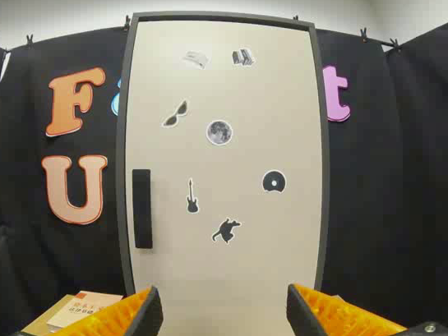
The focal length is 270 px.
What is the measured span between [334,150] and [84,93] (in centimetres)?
104.8

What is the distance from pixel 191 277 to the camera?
0.41 m

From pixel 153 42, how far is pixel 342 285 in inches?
50.46

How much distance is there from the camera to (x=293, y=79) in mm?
445

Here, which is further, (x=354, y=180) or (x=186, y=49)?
(x=354, y=180)

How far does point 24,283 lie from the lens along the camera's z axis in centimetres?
85.3

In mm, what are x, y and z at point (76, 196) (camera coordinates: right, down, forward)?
(-562, 117, 912)

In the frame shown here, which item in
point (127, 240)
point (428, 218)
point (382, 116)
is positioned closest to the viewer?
point (127, 240)

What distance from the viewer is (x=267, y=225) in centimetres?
43.2

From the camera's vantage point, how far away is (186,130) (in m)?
0.42

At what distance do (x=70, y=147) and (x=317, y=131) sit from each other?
885mm

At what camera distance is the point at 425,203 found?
835 millimetres

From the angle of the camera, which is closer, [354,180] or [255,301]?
[255,301]

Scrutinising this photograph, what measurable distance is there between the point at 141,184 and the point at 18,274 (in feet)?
3.42

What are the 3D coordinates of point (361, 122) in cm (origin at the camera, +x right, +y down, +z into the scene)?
(60.6, -23.9, 106.9)

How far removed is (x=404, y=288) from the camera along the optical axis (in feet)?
2.75

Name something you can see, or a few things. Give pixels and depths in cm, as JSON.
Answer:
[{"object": "book", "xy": [83, 307], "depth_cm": 57.2}, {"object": "cabinet door", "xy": [252, 267], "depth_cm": 42.7}, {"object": "shoe cabinet", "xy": [224, 185], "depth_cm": 42.6}, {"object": "dark vertical handle", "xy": [142, 207], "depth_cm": 38.8}]

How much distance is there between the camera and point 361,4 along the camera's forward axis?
1136mm
